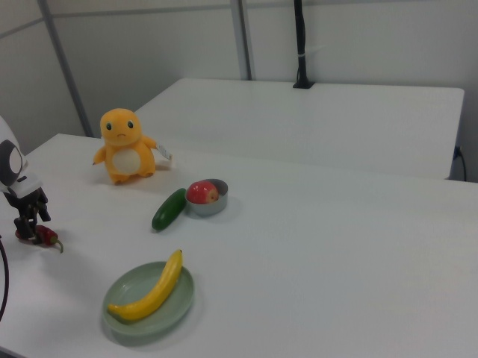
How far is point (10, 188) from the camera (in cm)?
104.4
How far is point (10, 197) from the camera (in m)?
1.093
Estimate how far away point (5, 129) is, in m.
1.015
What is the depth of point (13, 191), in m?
1.039
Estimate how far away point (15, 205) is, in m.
1.109
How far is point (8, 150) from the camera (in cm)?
97.5
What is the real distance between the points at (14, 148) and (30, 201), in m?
0.169
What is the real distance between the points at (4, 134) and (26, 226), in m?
0.237
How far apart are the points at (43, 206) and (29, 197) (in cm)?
9.6
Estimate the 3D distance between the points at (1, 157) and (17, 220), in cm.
21.2
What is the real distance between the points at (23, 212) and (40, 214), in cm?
10.8
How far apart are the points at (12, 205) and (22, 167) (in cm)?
11.3
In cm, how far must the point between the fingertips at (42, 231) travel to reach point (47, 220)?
4.2
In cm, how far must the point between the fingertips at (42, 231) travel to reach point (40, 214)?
5.0
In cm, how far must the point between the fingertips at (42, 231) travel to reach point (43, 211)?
5.5
